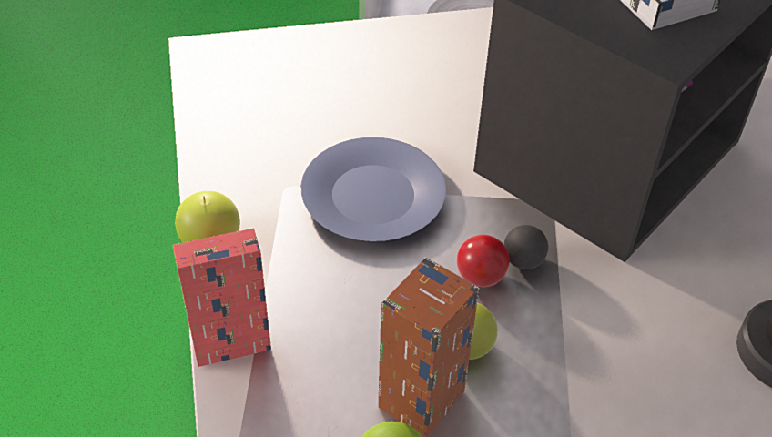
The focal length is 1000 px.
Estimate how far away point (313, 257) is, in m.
1.309
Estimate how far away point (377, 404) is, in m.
1.160
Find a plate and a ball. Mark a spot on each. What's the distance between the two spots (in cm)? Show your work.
Plate: at (373, 188), depth: about 139.0 cm
Ball: at (526, 247), depth: about 126.2 cm
Gap across the image: about 20.9 cm
Depth gap = 139.0 - 126.2 = 12.8 cm
Straight-line distance = sqrt(gap across the image^2 + depth gap^2) = sqrt(20.9^2 + 12.8^2) = 24.5 cm
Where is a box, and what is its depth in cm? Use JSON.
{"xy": [425, 345], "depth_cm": 100.9}
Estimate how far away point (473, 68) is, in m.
1.579
